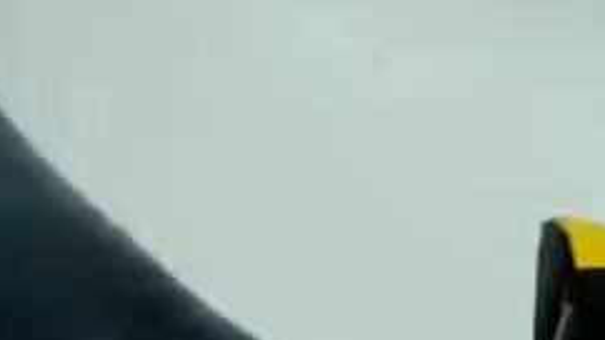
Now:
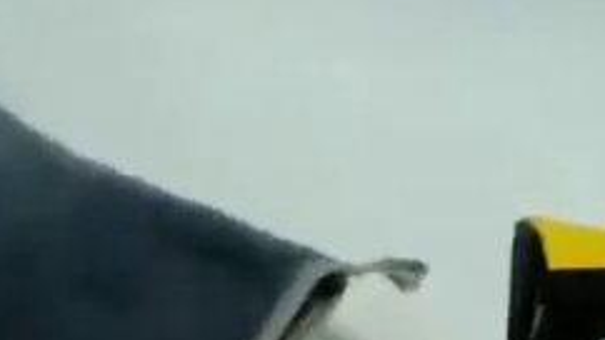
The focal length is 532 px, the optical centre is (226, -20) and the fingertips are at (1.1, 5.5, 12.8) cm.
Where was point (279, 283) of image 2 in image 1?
out of view
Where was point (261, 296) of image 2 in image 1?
out of view
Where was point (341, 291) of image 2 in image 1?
out of view
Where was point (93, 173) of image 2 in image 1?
[68, 195]
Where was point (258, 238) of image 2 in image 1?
[215, 324]
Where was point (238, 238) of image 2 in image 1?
[199, 311]
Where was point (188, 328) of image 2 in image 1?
out of view
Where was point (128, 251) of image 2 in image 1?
[92, 289]
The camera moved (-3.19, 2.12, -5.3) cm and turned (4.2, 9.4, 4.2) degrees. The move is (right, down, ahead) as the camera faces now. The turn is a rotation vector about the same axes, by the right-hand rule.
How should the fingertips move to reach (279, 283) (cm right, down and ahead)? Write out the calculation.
Same point in image 1: out of view, so can't triangulate
Estimated depth ~ 18.0 cm
Right of the camera ~ 2.0 cm
Down from the camera ~ 11.6 cm
From the fingertips = (right, down, depth) - fingertips = (2.0, 11.6, 18.0) - (1.1, 5.5, 12.8) = (0.9, 6.1, 5.2) cm
Between the fingers? no
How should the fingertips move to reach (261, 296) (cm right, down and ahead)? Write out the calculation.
Same point in image 1: out of view, so can't triangulate
Estimated depth ~ 17.3 cm
Right of the camera ~ 1.3 cm
Down from the camera ~ 11.8 cm
From the fingertips = (right, down, depth) - fingertips = (1.3, 11.8, 17.3) - (1.1, 5.5, 12.8) = (0.2, 6.3, 4.5) cm
Between the fingers? no
